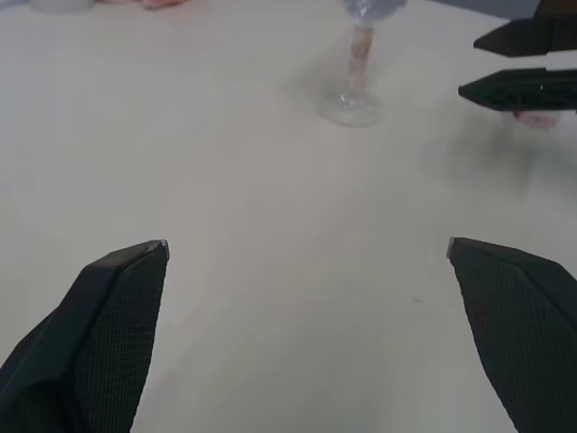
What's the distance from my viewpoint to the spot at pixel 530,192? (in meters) 0.332 meters
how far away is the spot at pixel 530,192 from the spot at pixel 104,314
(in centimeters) 34.4 centimeters
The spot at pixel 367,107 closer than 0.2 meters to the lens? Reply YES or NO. NO
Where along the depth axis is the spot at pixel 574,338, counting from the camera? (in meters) 0.063 meters
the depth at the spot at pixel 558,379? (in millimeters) 66 millimeters
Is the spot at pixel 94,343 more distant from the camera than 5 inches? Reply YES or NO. NO
